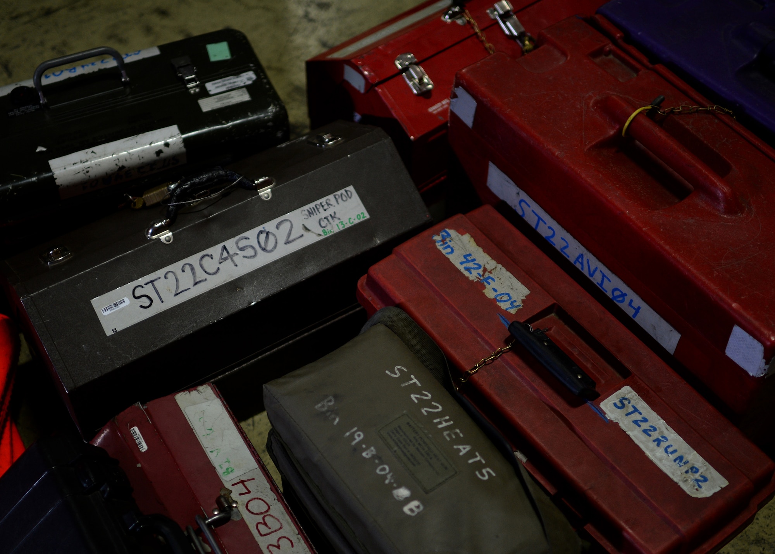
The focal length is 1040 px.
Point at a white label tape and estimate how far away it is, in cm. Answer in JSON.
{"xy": [228, 259], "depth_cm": 125.4}
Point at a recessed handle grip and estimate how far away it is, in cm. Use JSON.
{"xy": [674, 156], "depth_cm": 116.6}
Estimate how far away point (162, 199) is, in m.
1.296
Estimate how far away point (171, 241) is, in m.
1.243
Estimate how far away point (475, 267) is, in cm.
121.0
